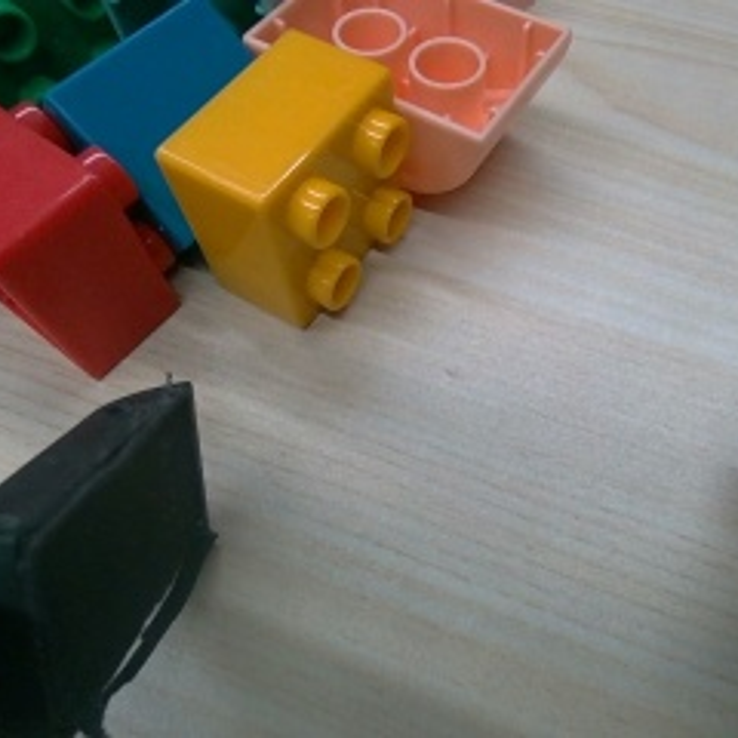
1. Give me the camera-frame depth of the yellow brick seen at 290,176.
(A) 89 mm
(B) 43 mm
(A)
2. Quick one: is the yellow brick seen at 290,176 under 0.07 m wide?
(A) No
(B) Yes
(B)
